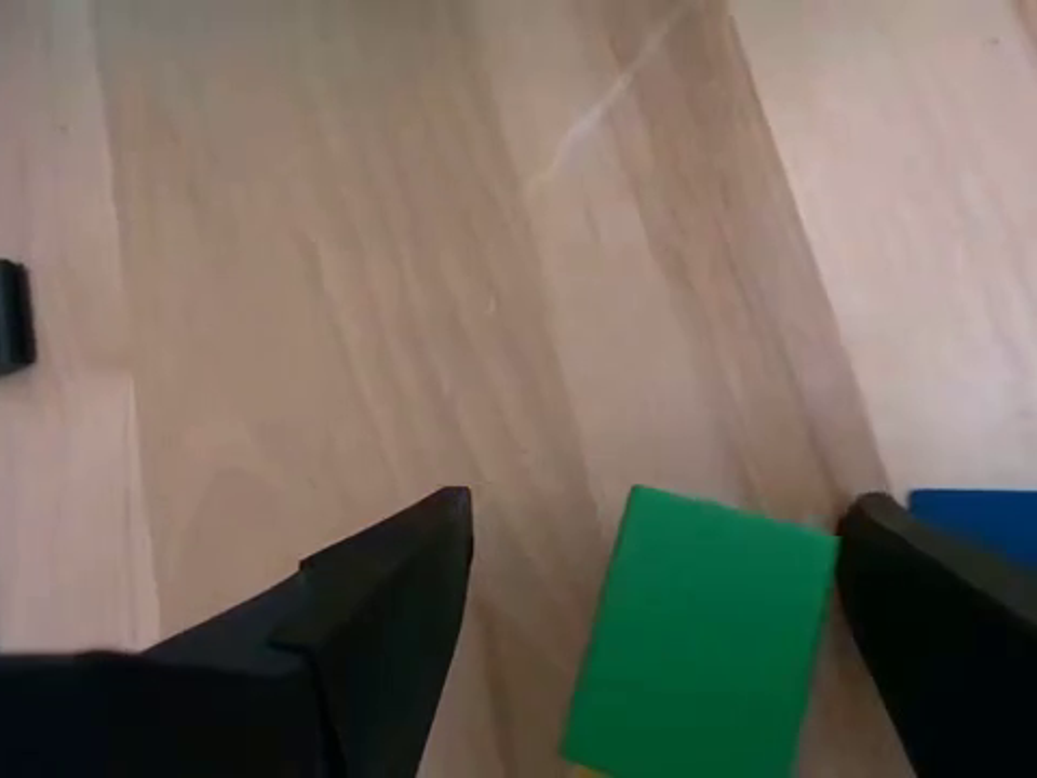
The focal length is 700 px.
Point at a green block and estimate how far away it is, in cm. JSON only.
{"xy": [698, 627], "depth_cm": 8.9}
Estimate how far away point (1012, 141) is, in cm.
10.9
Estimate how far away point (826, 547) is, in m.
0.088
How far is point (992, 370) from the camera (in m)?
0.105
